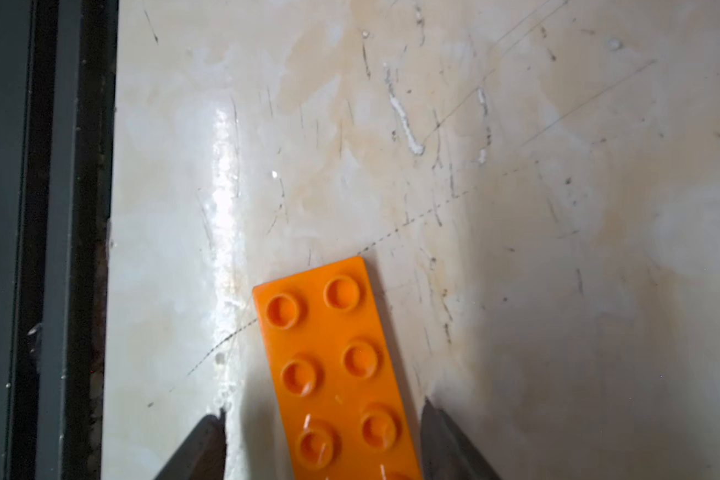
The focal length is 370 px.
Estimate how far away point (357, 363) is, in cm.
9.6
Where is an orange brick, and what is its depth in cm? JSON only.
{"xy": [341, 403], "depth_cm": 9.5}
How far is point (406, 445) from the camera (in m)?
0.094
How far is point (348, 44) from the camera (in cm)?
11.5
